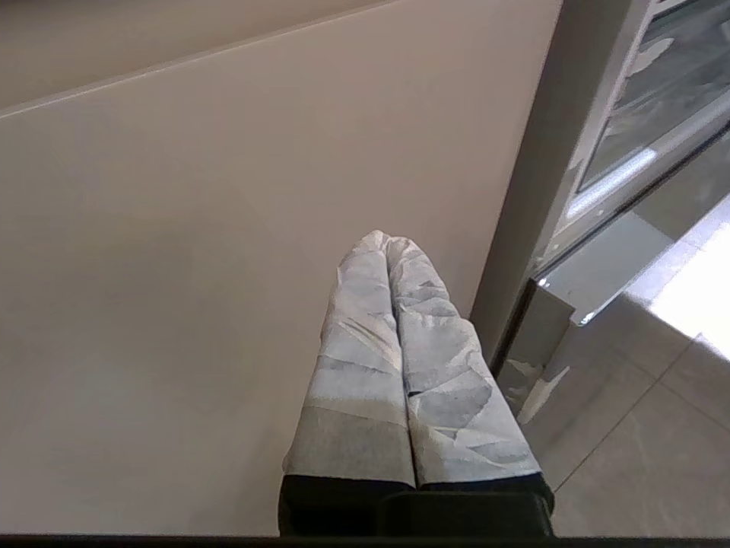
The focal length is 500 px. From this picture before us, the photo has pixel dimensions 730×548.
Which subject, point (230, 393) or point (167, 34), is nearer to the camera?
point (167, 34)

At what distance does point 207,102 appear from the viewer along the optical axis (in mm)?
195

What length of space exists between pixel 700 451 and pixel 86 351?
1.27 metres

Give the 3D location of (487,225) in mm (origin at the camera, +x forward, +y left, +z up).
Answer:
(428, -105, 41)

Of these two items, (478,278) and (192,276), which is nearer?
(192,276)

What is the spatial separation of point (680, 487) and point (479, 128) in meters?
1.06

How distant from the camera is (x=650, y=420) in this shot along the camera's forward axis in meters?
1.13

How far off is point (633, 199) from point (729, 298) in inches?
42.42

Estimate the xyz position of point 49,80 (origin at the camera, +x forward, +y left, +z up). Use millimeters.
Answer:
(158, 103, 63)

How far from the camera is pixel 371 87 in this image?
0.25m

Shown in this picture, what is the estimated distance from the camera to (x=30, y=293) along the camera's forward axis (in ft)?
0.61

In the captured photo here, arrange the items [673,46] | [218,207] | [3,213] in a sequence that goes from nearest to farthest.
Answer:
[3,213]
[218,207]
[673,46]

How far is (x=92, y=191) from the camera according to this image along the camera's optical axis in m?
0.18

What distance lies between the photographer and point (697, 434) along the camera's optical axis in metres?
1.12

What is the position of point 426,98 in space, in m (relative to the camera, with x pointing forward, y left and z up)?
(0.281, -0.035, 0.098)

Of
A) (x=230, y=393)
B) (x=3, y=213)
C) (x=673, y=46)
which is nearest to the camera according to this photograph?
(x=3, y=213)

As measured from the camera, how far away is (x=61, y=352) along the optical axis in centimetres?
21.0

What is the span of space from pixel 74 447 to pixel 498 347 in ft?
1.38

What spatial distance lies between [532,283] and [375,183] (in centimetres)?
24.7

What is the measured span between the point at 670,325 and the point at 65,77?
4.786ft

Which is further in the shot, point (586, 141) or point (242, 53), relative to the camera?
point (586, 141)

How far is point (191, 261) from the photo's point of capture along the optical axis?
232mm

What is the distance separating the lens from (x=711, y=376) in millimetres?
1213
